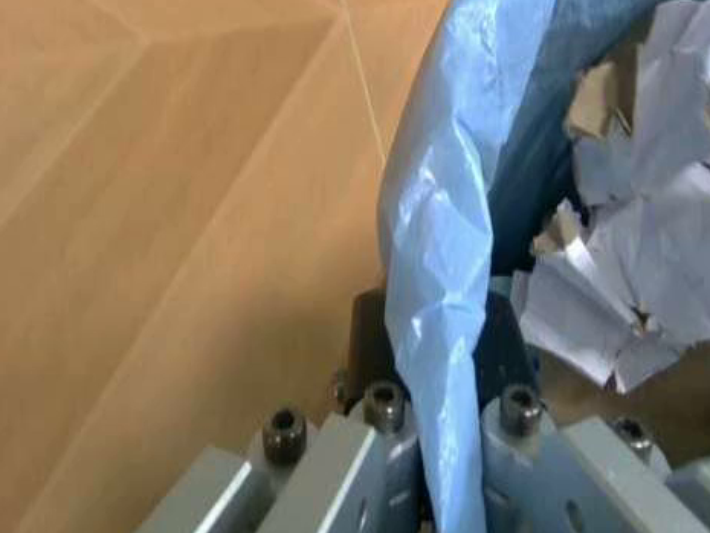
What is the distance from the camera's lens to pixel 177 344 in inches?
16.23

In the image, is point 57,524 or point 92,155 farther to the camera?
point 92,155

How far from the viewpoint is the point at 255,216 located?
45.6cm

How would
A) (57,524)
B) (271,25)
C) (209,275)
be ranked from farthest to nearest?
1. (271,25)
2. (209,275)
3. (57,524)

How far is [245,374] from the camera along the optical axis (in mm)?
410

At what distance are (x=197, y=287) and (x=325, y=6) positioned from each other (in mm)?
274

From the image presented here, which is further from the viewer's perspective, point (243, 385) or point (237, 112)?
point (237, 112)

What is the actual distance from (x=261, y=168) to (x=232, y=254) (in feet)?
0.232

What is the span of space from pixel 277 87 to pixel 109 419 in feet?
0.902

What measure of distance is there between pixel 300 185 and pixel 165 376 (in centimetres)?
17.3

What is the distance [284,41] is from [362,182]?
147mm

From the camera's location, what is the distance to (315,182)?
1.552 feet

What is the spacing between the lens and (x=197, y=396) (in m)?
0.401

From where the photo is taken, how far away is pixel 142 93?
0.483 meters

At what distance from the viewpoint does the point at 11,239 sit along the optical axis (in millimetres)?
426

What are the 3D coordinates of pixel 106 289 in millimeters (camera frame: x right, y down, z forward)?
(-207, 14, 421)

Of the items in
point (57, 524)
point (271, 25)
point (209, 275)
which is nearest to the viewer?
point (57, 524)

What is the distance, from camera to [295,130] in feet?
1.604

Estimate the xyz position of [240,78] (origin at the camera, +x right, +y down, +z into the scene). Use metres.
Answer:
(-0.114, -0.141, 0.502)

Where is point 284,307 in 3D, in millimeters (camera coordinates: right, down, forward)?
(-60, 27, 432)

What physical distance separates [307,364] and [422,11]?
332mm

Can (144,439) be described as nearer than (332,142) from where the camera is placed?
Yes

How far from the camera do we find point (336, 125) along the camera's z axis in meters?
0.496
